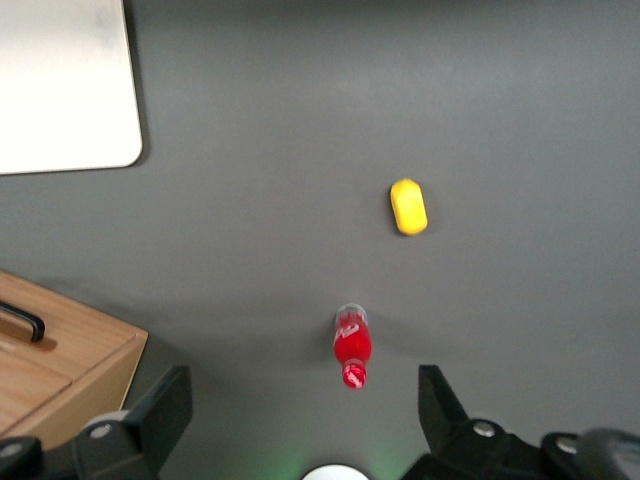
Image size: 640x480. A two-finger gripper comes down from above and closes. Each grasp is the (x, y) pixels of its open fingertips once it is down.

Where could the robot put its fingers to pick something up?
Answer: [[333, 362], [373, 359]]

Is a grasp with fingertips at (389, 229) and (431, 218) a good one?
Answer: Yes

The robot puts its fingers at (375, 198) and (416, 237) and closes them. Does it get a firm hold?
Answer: No

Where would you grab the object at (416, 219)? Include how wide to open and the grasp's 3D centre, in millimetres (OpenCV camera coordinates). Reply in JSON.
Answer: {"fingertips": [[386, 212], [426, 201]], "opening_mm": 62, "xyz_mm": [122, -50, 581]}

